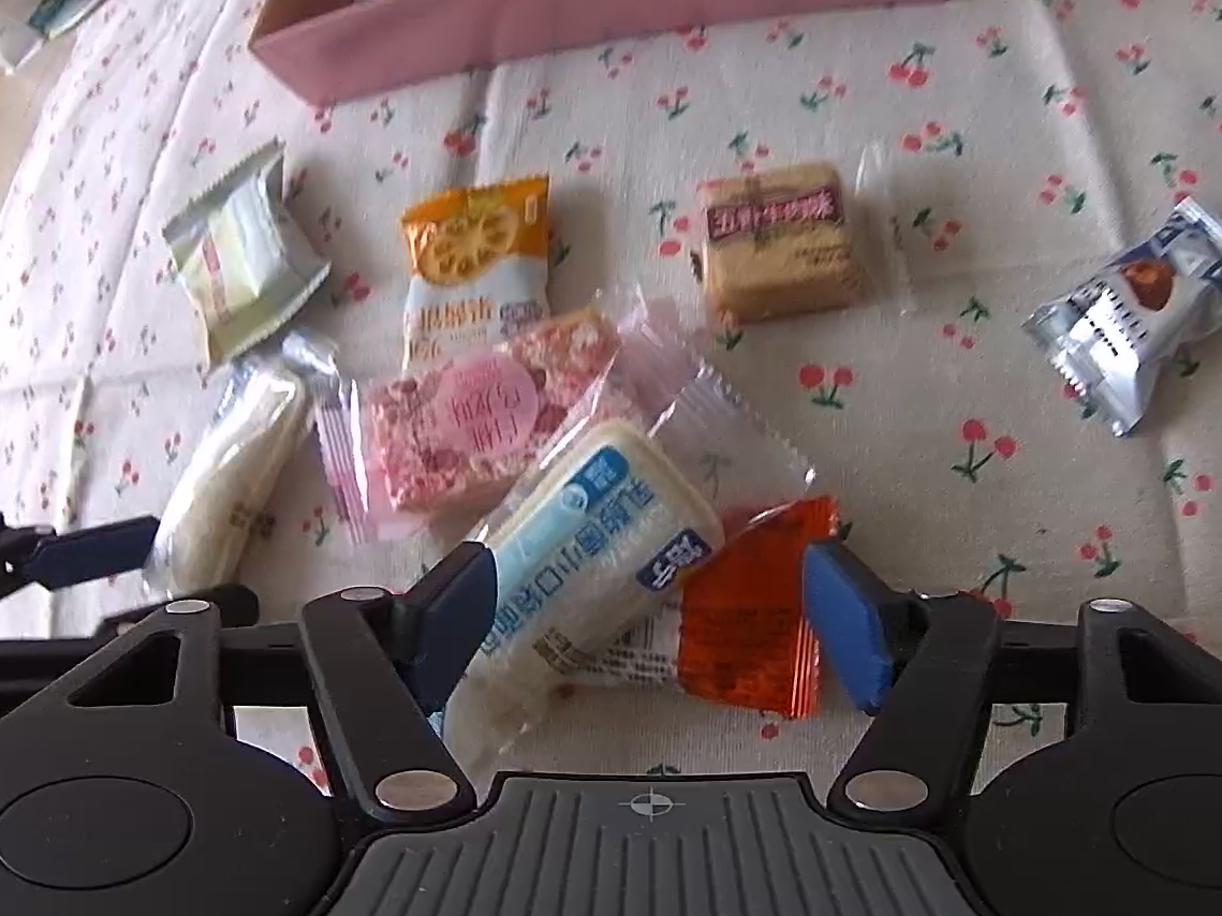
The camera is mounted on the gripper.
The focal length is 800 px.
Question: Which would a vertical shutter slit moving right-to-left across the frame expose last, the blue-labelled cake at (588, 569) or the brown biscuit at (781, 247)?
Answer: The blue-labelled cake

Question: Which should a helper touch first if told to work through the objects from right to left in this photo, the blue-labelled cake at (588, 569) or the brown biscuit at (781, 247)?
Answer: The brown biscuit

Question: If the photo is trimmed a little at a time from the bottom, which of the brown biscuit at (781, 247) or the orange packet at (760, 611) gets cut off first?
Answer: The orange packet

